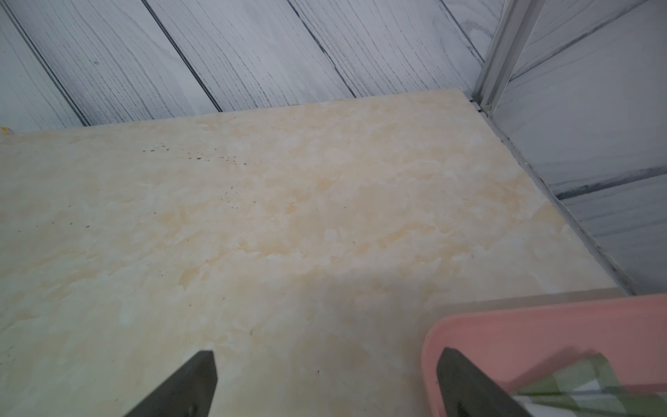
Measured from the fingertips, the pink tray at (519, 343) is 149 mm away.
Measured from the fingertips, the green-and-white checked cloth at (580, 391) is 161 mm away.
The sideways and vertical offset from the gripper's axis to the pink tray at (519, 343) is 130 mm to the right and 56 mm down.
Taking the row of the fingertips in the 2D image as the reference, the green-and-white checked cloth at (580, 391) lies below it.
